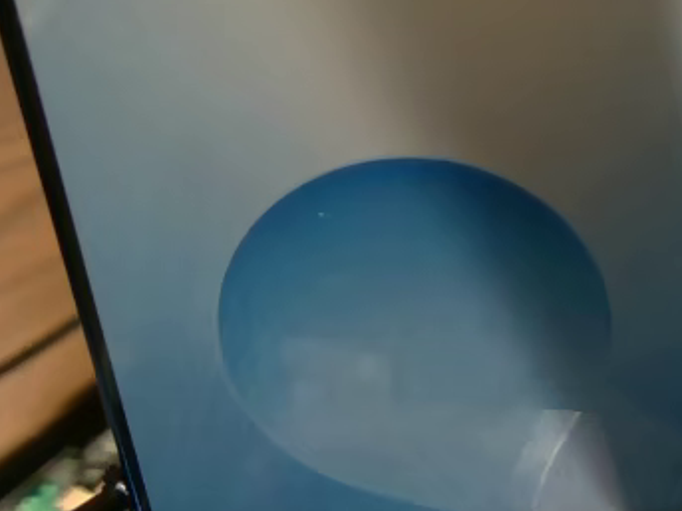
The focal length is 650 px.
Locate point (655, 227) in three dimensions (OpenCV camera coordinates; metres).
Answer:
(0.032, -0.003, 0.063)

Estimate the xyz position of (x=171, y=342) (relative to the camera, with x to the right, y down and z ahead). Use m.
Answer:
(-0.019, 0.010, 0.076)

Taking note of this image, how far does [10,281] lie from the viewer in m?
0.308

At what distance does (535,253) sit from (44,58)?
5.2 cm

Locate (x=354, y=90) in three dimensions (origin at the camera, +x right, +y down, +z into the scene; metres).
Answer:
(0.002, -0.016, 0.064)

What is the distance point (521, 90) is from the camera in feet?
0.202

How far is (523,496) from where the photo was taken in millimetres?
77

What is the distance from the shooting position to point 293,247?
0.232 feet

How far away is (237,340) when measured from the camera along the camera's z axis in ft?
0.246

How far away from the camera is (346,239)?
0.070m

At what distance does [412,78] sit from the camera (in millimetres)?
63

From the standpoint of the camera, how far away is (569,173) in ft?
0.207

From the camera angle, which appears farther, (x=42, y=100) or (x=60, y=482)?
(x=60, y=482)

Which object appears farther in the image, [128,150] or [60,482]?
[60,482]

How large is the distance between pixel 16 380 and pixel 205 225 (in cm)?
33.3

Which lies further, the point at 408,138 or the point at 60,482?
the point at 60,482

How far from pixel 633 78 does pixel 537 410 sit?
0.038 meters

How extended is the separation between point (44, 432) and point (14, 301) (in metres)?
0.132

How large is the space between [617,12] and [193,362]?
5.7cm

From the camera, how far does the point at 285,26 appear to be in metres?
0.063
